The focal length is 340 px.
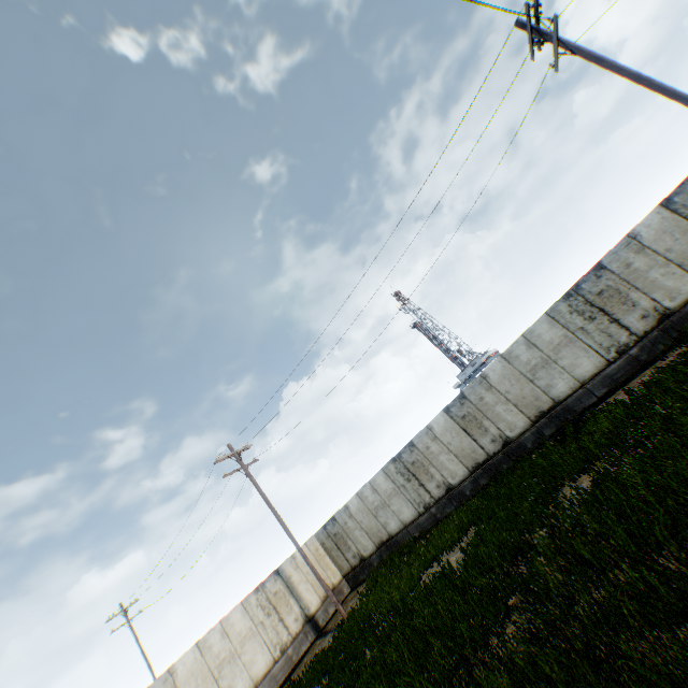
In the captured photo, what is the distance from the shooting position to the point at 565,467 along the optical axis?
9.45 meters

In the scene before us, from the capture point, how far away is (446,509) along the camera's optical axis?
1669 centimetres

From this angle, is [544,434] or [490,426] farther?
[490,426]

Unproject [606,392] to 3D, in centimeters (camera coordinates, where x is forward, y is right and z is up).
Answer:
(1299, 993, -185)

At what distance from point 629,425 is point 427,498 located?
1042cm

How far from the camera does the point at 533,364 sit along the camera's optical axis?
1423 centimetres

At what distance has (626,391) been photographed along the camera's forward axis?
442 inches

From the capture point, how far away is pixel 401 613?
10.4m

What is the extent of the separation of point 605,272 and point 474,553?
1088 cm

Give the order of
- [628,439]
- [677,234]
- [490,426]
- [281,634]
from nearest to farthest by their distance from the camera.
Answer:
[628,439]
[677,234]
[490,426]
[281,634]

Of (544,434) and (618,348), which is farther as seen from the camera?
(544,434)

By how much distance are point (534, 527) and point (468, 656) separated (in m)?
3.08

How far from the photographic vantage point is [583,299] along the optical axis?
13.2 metres

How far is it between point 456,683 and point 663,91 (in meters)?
13.6

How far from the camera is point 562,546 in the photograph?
23.0 feet

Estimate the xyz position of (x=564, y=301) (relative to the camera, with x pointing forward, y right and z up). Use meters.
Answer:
(13.48, 8.65, 1.66)

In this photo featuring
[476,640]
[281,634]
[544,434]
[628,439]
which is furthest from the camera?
[281,634]

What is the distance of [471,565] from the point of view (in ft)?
30.1

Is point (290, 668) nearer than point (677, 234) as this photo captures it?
No

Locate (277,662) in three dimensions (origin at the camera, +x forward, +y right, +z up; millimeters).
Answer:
(15531, -2985, -14391)

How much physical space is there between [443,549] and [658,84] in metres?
15.6

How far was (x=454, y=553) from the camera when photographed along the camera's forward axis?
12.1 meters

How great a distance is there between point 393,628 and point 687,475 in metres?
7.90
